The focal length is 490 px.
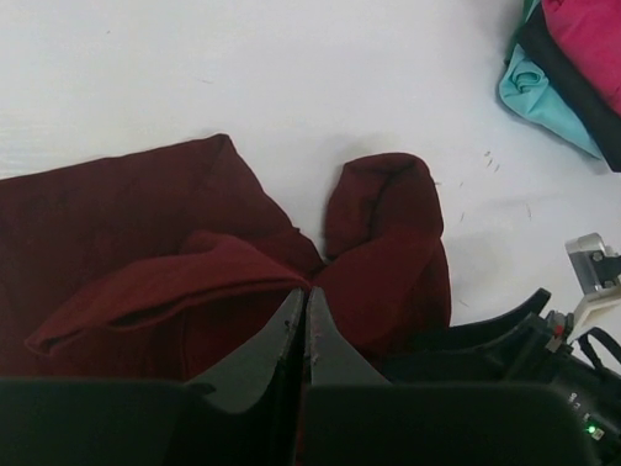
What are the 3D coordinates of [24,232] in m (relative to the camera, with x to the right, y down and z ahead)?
(-0.191, 0.000, 0.327)

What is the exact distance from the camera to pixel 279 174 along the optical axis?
0.425 m

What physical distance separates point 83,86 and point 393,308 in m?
0.298

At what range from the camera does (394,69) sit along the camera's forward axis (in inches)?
19.68

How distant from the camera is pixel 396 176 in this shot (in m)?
0.428

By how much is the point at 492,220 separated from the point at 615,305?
0.261 m

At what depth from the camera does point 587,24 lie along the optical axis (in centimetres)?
51.4

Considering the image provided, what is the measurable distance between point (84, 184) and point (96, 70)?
0.084 m

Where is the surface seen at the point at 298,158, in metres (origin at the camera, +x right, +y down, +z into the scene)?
(-0.010, -0.067, 0.436)

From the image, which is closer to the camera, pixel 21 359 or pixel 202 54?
pixel 21 359

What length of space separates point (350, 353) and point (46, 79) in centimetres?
33.7

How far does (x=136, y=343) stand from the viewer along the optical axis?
1.127 ft

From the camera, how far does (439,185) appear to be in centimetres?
52.1

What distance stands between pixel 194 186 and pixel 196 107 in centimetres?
6.5

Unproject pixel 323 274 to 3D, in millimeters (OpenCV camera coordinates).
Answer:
(11, 34, 404)

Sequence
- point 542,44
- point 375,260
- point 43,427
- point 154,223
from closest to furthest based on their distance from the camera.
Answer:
point 43,427, point 154,223, point 375,260, point 542,44

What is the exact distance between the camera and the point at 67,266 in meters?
0.337

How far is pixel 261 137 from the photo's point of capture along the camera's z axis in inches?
16.51

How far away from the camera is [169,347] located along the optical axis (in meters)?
0.352

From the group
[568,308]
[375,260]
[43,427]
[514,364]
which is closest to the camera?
[43,427]

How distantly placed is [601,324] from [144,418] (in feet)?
2.539

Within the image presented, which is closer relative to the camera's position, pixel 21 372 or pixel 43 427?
pixel 43 427
